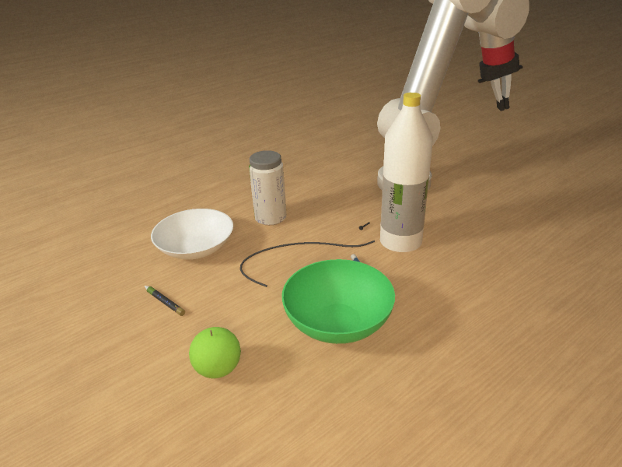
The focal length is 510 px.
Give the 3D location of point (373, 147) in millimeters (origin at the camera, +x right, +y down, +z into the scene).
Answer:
(179, -246, 1457)

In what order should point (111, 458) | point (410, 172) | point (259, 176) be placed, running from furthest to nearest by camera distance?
point (259, 176), point (410, 172), point (111, 458)

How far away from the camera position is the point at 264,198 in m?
1.09

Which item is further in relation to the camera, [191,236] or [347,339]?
[191,236]

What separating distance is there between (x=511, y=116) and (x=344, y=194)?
2.373 ft

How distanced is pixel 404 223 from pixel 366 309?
20.6cm

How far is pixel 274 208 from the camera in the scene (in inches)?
43.63

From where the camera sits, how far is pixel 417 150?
911 mm

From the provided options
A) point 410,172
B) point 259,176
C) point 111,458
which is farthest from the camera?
point 259,176

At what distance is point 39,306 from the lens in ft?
3.07

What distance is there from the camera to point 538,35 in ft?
8.02

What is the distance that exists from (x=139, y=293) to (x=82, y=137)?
2.806 feet

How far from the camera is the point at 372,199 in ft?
3.98

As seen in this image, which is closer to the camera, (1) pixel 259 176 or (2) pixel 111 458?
(2) pixel 111 458

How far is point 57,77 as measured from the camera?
2.15 meters

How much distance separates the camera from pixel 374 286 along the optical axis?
89.8 cm

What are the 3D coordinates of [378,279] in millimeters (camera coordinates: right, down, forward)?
(118, 80, 892)

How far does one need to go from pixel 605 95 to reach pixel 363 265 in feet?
4.41

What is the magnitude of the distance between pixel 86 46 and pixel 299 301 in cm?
229.5

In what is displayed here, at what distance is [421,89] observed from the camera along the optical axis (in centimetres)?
111.3

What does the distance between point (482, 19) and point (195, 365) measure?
3.097 feet

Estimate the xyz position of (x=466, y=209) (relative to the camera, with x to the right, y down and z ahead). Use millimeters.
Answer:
(354, -54, 1162)
